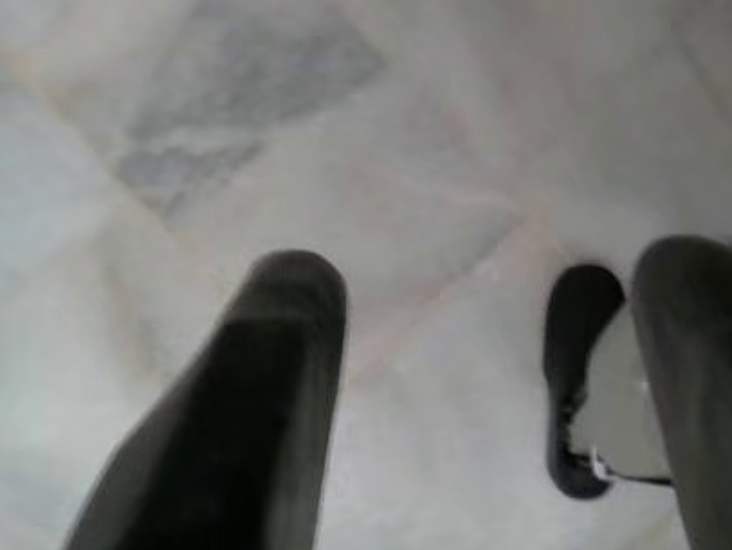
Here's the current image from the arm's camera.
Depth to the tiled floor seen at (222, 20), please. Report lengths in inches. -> 25.5 in, roughly.
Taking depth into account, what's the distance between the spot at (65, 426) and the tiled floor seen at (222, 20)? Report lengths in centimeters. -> That's roughly 38.9 cm.
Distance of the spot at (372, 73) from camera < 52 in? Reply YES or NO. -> YES
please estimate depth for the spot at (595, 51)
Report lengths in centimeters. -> I'd say 59.1 cm.
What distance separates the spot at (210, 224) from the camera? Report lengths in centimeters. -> Around 66.0 cm.
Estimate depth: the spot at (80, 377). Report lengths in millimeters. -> It's roughly 689 mm from the lens.
